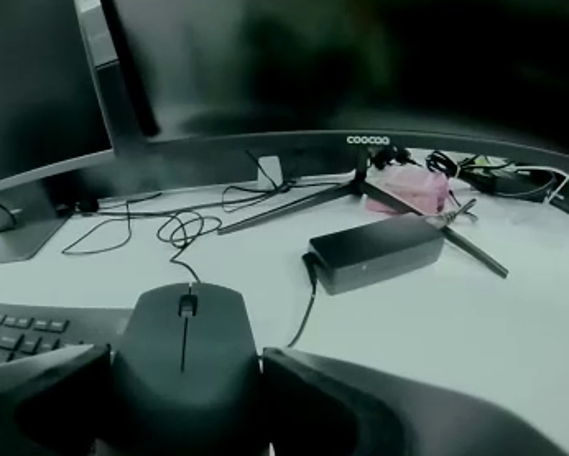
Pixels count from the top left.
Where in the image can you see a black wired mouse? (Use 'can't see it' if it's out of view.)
(186, 386)
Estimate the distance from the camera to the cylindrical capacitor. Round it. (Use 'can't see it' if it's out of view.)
can't see it
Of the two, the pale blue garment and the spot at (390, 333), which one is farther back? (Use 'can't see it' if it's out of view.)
can't see it
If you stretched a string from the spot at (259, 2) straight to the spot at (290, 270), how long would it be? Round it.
0.27m
